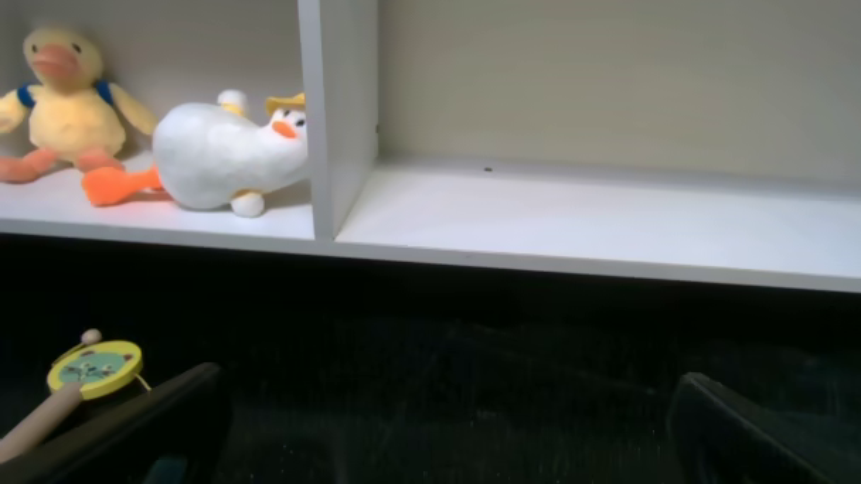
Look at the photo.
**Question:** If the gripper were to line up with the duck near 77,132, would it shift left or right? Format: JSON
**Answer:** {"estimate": "left"}

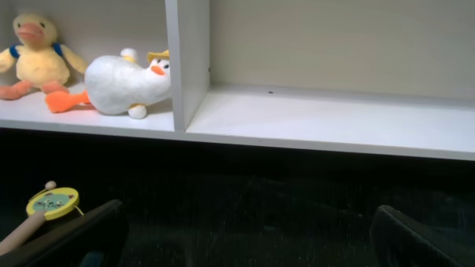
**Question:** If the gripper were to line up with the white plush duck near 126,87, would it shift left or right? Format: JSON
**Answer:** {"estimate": "left"}

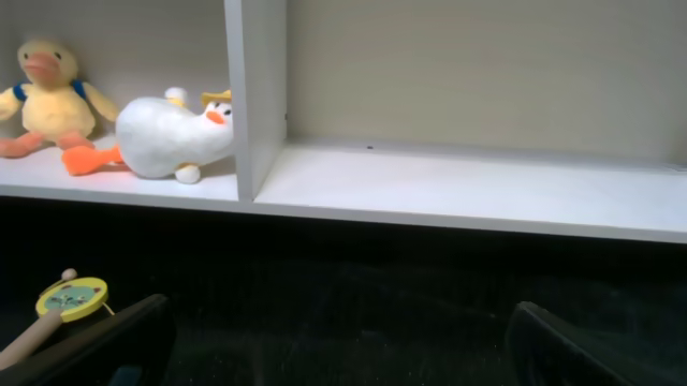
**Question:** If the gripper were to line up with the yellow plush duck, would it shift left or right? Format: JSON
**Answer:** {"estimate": "left"}

